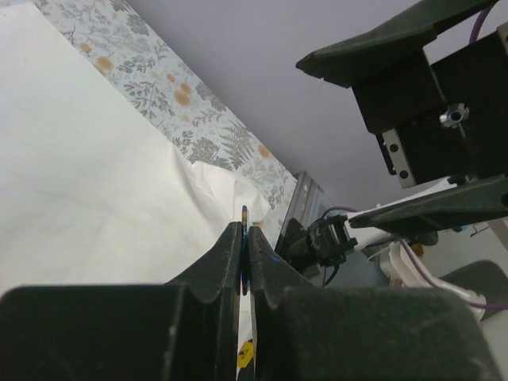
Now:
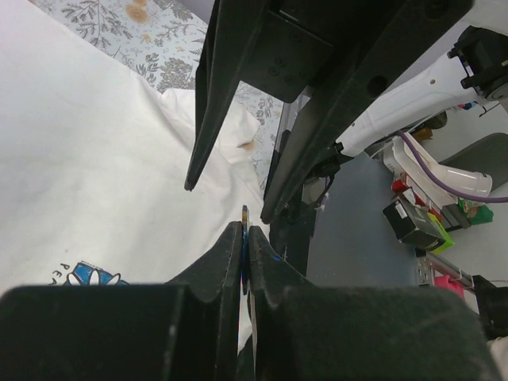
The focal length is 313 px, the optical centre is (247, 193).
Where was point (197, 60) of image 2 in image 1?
[224, 143]
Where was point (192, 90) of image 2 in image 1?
[216, 167]
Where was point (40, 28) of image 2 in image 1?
[104, 94]
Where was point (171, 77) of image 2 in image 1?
[200, 152]
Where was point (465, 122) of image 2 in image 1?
[455, 244]
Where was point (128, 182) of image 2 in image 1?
[146, 236]
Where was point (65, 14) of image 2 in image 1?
[126, 88]
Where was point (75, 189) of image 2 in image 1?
[97, 231]
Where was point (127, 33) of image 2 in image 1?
[171, 111]
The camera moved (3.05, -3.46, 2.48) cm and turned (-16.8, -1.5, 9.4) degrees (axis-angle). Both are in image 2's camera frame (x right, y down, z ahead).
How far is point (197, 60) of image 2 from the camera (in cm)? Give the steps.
Same point in image 1: (224, 143)
Lens distortion: small
With the camera's turn undone = (224, 143) rotated by (16.8, 1.5, -9.4) degrees = (214, 46)
Shift in x = 214 - 197 = 17 px
Pixels from centre = 214 - 247 = -33 px
Depth = (focal length * move right - pixels from centre * move ahead) / shift = (313 * 3.05 - (-33) * 2.48) / 17 = (954.65 - (-81.84)) / 17 = 1036.49 / 17 = 61.0 cm
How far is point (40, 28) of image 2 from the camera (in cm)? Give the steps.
Same point in image 1: (104, 94)
Lens distortion: small
With the camera's turn undone = (104, 94) rotated by (16.8, 1.5, -9.4) degrees = (71, 11)
Shift in x = 71 - 40 = 31 px
Pixels from centre = 71 - 247 = -176 px
Depth = (focal length * move right - pixels from centre * move ahead) / shift = (313 * 3.05 - (-176) * 2.48) / 31 = (954.65 - (-436.48)) / 31 = 1391.13 / 31 = 44.9 cm
